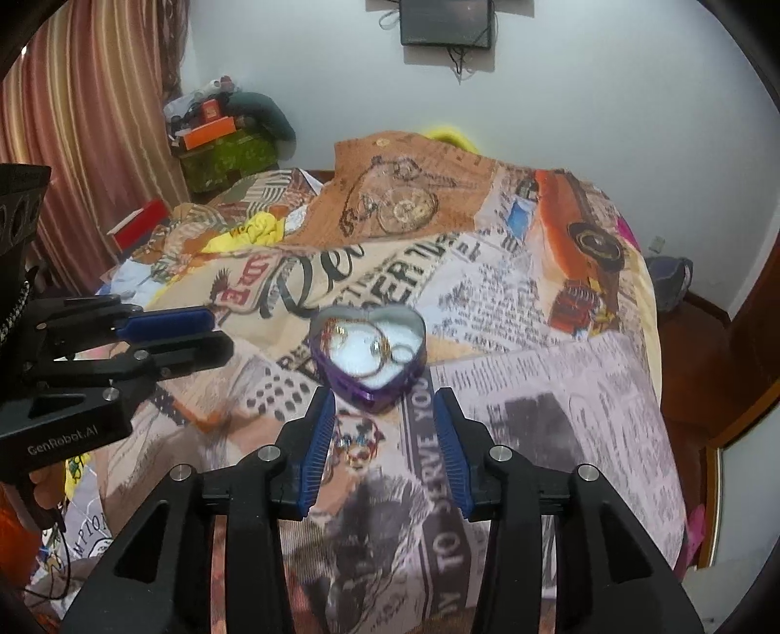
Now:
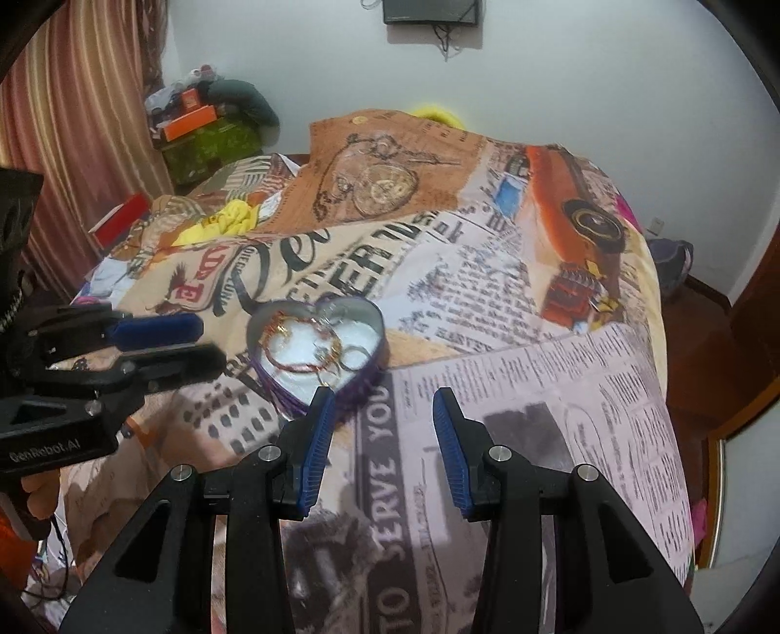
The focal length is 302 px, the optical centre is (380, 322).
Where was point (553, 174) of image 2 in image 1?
[559, 197]
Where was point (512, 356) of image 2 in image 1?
[525, 356]
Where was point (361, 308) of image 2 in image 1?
[402, 315]
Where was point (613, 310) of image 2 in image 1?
[609, 321]
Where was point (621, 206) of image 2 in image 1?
[621, 227]
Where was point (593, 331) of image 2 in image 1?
[592, 338]
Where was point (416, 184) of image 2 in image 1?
[436, 206]
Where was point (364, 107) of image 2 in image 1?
[383, 128]
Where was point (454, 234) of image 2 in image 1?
[473, 253]
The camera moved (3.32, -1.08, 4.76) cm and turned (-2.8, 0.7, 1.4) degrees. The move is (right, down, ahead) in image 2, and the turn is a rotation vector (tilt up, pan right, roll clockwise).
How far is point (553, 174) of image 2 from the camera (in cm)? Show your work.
Same point in image 1: (559, 197)
Lens distortion: too large to triangulate
Estimated depth ≈ 53.5 cm
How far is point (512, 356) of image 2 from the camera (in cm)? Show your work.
Same point in image 1: (525, 356)
Lens distortion: too large to triangulate
Estimated depth ≈ 22.4 cm
